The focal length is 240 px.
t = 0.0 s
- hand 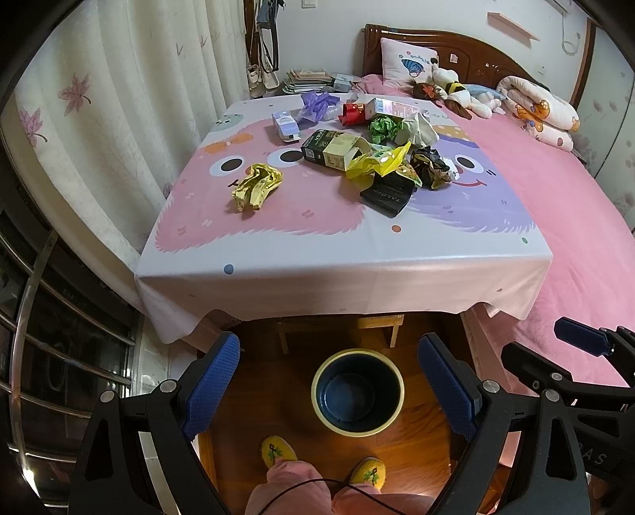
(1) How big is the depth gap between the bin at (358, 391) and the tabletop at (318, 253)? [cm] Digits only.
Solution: 44.2
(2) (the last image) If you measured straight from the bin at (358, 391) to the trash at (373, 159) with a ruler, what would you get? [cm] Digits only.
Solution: 67.6
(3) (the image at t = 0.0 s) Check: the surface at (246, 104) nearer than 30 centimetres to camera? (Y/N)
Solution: N
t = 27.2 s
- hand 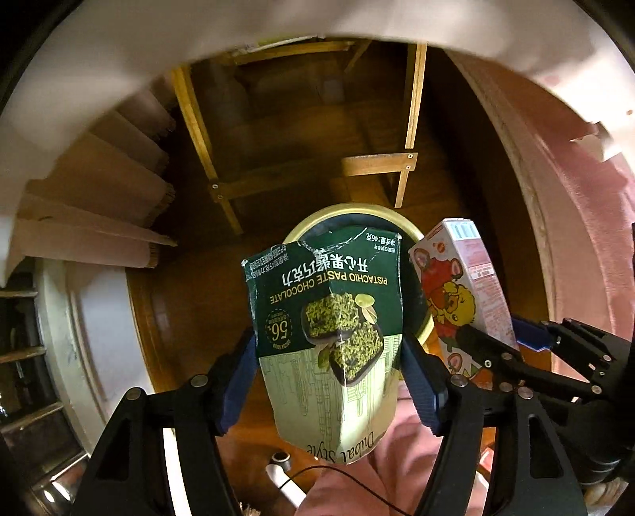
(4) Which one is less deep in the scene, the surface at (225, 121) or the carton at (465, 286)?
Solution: carton at (465, 286)
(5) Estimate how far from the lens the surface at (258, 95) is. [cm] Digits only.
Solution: 58.6
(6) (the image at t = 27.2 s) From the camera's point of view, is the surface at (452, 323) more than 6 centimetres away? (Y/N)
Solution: Y
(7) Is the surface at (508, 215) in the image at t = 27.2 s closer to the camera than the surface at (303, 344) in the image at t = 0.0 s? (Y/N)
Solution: Y
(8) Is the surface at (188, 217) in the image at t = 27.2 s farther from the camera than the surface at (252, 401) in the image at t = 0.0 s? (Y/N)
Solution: N
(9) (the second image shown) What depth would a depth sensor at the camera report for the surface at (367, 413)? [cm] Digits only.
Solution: 8.8
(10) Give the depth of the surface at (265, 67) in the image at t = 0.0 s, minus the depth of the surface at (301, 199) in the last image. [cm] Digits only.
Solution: 38.1
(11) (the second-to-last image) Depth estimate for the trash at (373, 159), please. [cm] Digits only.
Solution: 27.0
